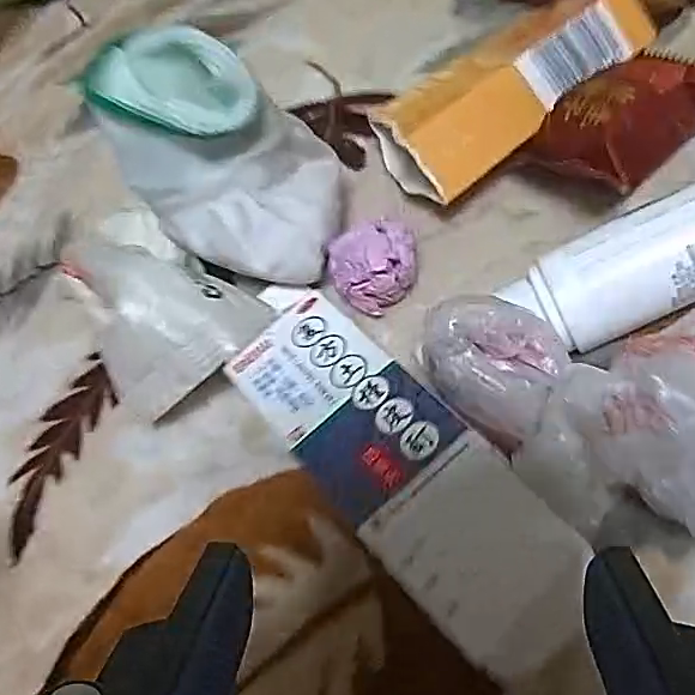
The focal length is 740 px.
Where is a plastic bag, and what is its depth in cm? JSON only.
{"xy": [491, 358], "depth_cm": 17.0}
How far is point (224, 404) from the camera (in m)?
0.24
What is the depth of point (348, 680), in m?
0.17
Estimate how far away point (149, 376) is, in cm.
21.9
